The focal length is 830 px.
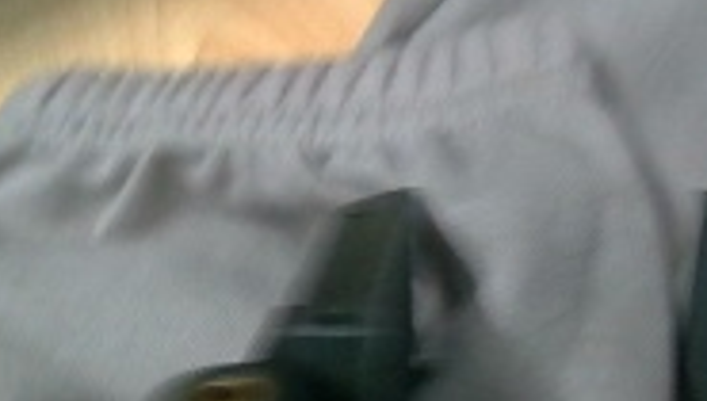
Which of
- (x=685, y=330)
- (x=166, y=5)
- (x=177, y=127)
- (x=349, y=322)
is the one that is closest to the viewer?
(x=349, y=322)

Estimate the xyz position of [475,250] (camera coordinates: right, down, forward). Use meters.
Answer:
(0.017, 0.007, 0.110)

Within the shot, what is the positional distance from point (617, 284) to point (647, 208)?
0.045 ft

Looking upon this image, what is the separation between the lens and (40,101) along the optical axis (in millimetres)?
170

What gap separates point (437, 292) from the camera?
4.33 inches

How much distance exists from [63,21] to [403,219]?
124 mm

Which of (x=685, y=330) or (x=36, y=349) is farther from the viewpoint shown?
(x=36, y=349)

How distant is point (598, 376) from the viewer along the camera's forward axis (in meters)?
0.093

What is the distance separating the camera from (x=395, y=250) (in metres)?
0.090

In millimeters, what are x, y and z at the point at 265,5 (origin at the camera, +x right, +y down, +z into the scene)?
(-17, -40, 175)

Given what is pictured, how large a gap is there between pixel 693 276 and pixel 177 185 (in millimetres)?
86

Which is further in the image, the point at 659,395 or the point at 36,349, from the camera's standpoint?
the point at 36,349

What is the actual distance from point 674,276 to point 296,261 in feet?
0.181

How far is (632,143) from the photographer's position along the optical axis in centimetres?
11.8

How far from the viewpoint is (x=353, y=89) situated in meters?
0.146

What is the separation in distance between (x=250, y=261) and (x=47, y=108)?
63mm

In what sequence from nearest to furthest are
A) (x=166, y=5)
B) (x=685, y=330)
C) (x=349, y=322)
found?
(x=349, y=322)
(x=685, y=330)
(x=166, y=5)

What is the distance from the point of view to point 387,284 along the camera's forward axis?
0.276 ft

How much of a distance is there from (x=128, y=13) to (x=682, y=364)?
0.140m

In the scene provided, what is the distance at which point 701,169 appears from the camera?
0.113 metres

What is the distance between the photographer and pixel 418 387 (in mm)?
99

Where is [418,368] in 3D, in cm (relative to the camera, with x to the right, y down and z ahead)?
(0.8, 2.1, 10.1)

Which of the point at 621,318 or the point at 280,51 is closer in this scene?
the point at 621,318
